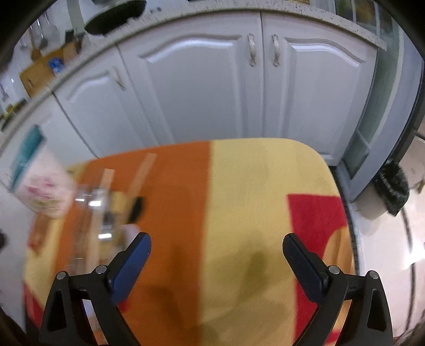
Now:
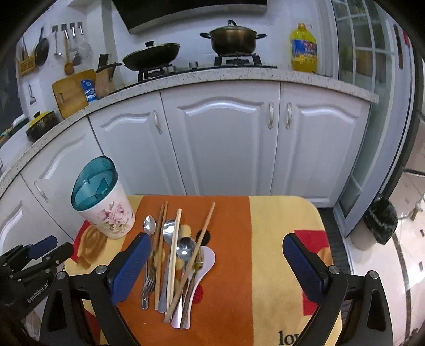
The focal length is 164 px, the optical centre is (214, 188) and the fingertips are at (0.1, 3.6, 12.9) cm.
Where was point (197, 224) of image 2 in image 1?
[133, 189]
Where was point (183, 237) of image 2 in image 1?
[113, 211]
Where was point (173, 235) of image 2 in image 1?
[100, 207]
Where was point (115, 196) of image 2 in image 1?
[41, 169]
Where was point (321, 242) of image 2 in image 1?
[334, 218]
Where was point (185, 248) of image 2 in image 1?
[110, 228]
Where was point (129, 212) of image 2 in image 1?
[64, 184]
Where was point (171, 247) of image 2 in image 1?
[93, 224]
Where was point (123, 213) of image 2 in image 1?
[52, 186]
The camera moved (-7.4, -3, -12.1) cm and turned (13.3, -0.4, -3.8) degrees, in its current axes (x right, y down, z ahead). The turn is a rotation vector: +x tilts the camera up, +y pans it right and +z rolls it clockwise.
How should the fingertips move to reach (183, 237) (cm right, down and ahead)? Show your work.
Match in image 1: (113, 211)
Lens distortion: too large to triangulate
Depth by eye ≈ 27.4 cm
Right of the camera ≈ -5.3 cm
Down from the camera ≈ 8.5 cm
From the fingertips = (right, down, depth) − fingertips = (-5.3, 8.5, 27.4) − (0.1, 3.6, 12.9) = (-5.4, 4.9, 14.5) cm
Between the fingers? no
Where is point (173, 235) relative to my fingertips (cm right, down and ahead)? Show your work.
Match in image 1: (100, 207)
Lens distortion: too large to triangulate
Depth by eye ≈ 28.4 cm
Right of the camera ≈ -7.3 cm
Down from the camera ≈ 8.4 cm
From the fingertips = (right, down, depth) − fingertips = (-7.3, 8.4, 28.4) − (0.1, 3.6, 12.9) = (-7.4, 4.8, 15.5) cm
Between the fingers? no
